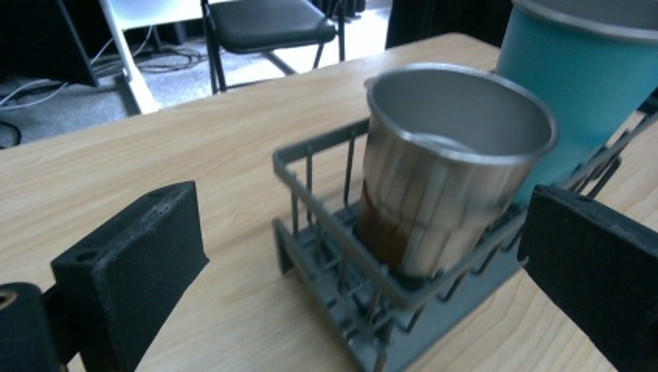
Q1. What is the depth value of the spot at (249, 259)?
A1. 23.3 cm

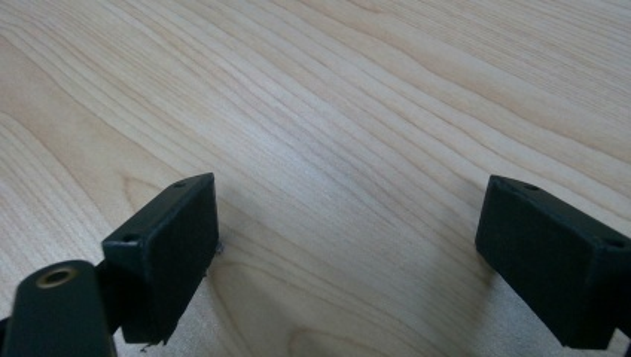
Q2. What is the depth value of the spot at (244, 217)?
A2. 10.5 cm

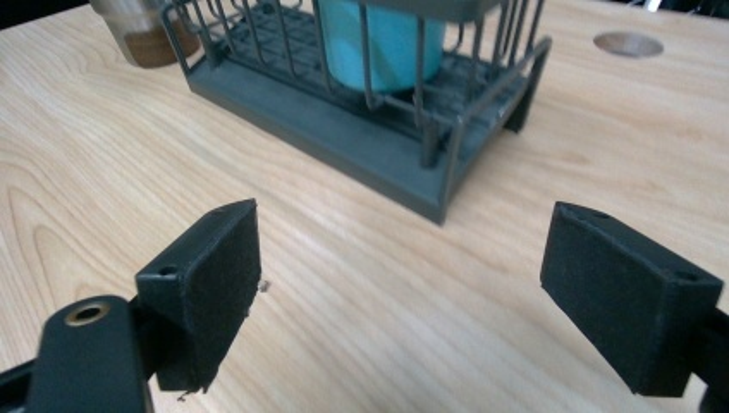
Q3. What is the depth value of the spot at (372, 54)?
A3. 16.9 cm

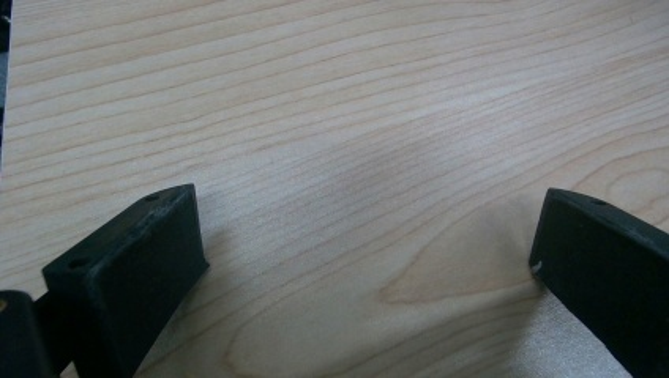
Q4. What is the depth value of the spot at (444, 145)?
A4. 11.4 cm

